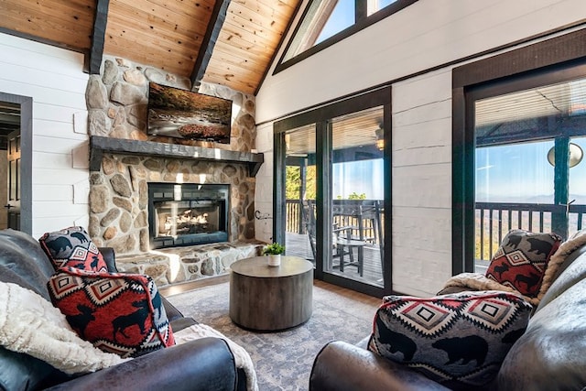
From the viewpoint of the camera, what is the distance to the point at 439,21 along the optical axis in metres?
2.66

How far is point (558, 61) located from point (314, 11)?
3014mm

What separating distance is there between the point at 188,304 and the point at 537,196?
3.25m

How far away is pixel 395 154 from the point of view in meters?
3.00

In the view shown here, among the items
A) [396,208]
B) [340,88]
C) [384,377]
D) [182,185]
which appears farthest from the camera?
[182,185]

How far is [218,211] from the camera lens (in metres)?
4.71

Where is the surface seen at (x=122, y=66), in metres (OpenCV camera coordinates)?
(-2.20, -1.66, 3.78)

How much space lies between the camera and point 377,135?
325 cm

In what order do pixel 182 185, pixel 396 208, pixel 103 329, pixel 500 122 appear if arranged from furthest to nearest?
1. pixel 182 185
2. pixel 396 208
3. pixel 500 122
4. pixel 103 329

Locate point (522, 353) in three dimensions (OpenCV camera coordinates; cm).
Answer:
(54, 38, 70)

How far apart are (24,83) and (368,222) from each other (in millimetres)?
4048

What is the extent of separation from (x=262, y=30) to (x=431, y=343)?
4504mm

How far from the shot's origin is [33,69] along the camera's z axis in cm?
321

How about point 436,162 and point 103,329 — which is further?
point 436,162

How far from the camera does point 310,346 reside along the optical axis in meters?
2.14

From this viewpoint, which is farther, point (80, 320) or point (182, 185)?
point (182, 185)

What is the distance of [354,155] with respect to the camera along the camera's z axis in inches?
138

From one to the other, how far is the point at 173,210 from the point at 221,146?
121 cm

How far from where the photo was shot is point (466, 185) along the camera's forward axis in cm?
252

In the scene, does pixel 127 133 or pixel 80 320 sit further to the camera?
pixel 127 133

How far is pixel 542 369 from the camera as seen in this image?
0.60 meters

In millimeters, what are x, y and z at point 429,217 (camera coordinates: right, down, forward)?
(1271, 204, 2729)

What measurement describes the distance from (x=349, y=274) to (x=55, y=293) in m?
3.02
